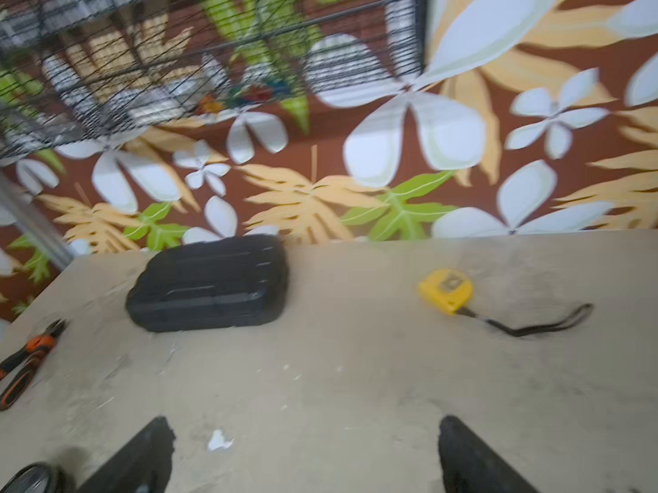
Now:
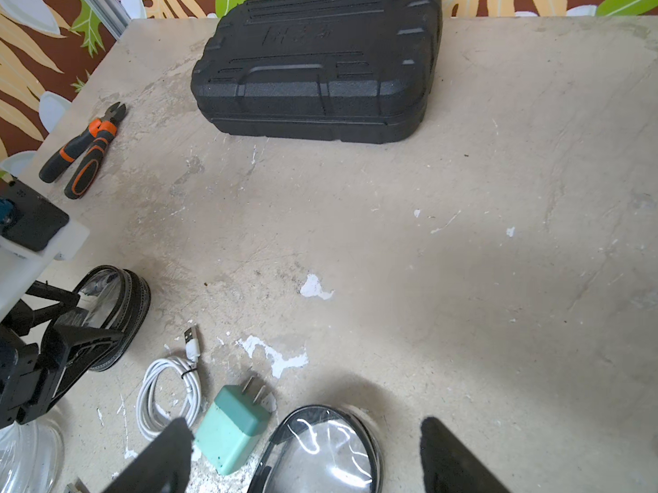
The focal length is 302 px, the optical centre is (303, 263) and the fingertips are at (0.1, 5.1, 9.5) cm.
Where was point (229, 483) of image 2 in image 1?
out of view
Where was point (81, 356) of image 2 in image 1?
out of view
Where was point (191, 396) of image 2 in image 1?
out of view
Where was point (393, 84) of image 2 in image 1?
[256, 293]
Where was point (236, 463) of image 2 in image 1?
out of view
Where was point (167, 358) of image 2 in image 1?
out of view
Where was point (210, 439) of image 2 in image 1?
out of view
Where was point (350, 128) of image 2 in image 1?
[238, 318]
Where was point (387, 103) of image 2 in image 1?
[254, 304]
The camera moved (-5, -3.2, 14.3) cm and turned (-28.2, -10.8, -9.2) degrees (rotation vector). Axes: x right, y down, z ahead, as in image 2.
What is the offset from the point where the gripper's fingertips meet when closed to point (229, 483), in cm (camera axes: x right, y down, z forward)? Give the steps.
Match in image 1: out of view, so can't triangulate
Depth ~ 23.9 cm
Right of the camera ~ -5.9 cm
Down from the camera ~ 16.3 cm
Offset = (right, down, depth) - fingertips = (-5.9, 16.3, 23.9) - (0.1, 5.1, 9.5) = (-6.0, 11.2, 14.4) cm
Between the fingers? no
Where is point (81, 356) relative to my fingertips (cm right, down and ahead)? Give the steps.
Match in image 1: out of view, so can't triangulate
Depth ~ 25.6 cm
Right of the camera ~ -18.9 cm
Down from the camera ~ 7.3 cm
Offset = (right, down, depth) - fingertips = (-18.9, 7.3, 25.6) - (0.1, 5.1, 9.5) = (-19.0, 2.2, 16.1) cm
Between the fingers? no
